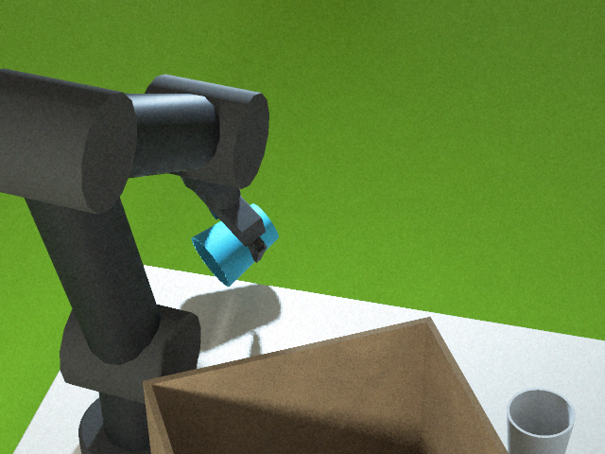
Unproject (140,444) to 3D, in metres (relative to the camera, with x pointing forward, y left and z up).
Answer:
(1.536, 0.177, -0.237)

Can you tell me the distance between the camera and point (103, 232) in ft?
4.208

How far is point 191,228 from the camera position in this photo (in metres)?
2.911

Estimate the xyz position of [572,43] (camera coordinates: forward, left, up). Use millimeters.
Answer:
(3462, -665, 453)

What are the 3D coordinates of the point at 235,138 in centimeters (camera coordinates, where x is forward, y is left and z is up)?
(148.5, 7.0, 9.3)

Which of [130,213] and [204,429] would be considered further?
[130,213]

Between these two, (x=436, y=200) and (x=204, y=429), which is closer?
(x=204, y=429)

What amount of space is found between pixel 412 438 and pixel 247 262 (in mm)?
340

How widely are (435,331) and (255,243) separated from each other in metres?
0.329

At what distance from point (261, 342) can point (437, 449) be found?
1.072 ft

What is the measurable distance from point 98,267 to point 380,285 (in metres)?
1.494

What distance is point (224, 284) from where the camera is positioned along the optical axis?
177.2cm

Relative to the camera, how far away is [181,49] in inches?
136.24

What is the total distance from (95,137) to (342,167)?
1916 mm

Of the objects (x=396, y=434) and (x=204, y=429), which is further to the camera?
(x=396, y=434)

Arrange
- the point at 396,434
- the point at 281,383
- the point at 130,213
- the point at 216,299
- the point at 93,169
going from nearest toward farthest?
the point at 93,169
the point at 281,383
the point at 396,434
the point at 216,299
the point at 130,213

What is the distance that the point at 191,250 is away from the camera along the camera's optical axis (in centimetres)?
285.6

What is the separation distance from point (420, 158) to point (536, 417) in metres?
1.612

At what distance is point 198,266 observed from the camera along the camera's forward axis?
281.6cm

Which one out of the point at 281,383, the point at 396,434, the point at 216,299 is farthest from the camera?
the point at 216,299

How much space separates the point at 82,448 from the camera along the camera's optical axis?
1.553 metres

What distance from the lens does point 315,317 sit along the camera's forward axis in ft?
5.783

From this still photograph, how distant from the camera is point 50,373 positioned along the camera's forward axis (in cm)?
258.4
